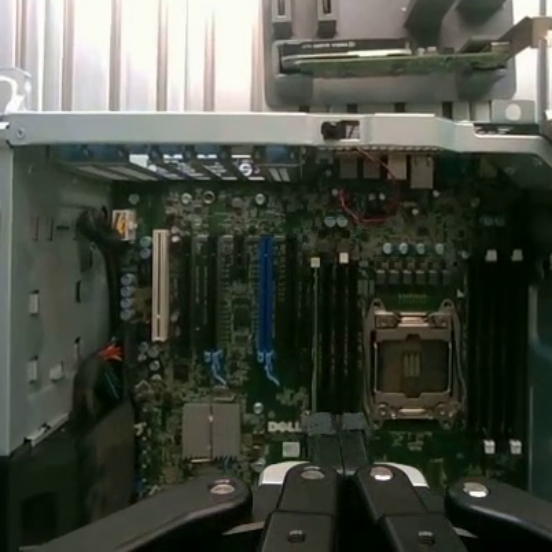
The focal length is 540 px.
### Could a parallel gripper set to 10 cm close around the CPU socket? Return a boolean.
True

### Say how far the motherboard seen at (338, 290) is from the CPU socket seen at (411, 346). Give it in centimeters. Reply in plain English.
Between the motherboard seen at (338, 290) and the CPU socket seen at (411, 346), the distance is 7.3 cm.

